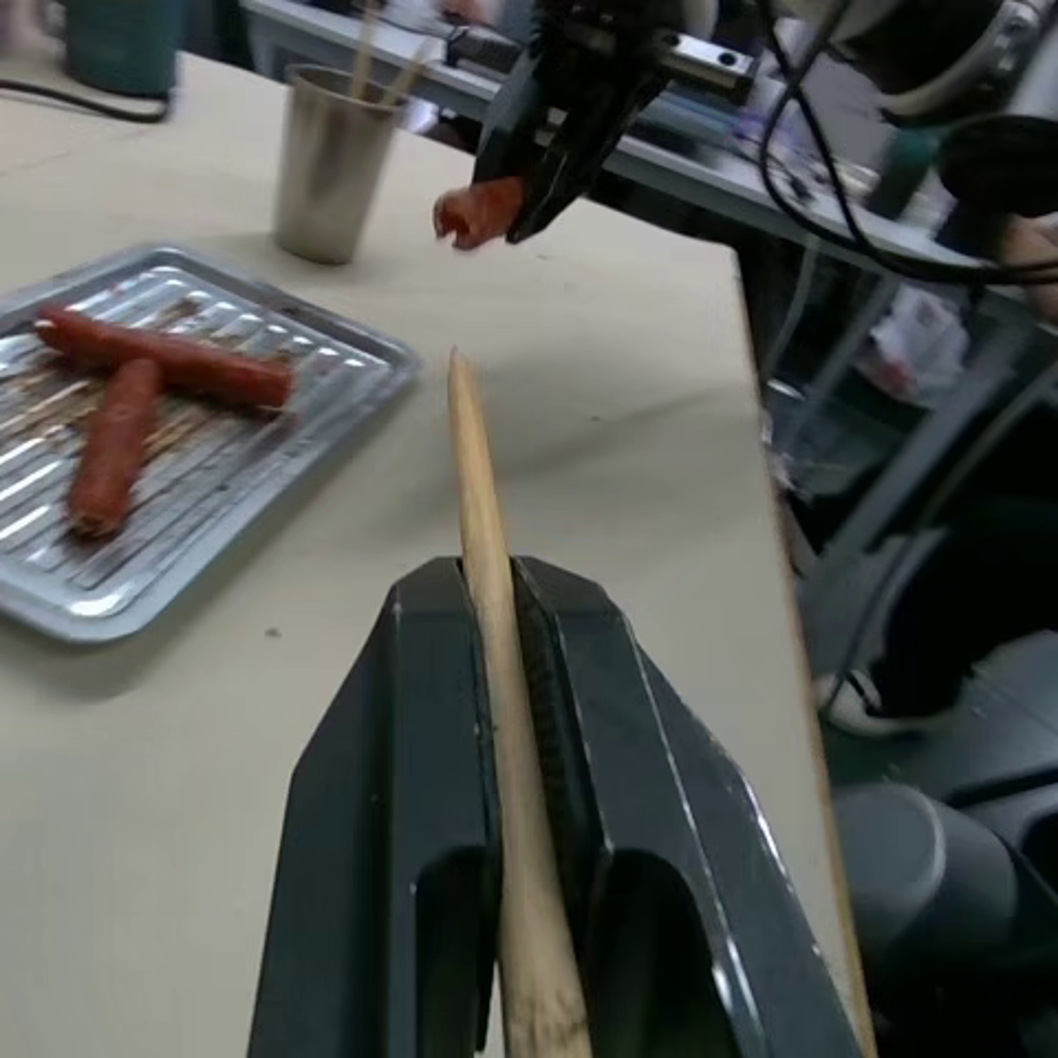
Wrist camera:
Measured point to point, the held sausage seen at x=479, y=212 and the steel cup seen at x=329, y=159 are six inches apart.
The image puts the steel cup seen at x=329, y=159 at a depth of eighteen inches.
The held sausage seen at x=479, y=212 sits twelve inches from the camera.
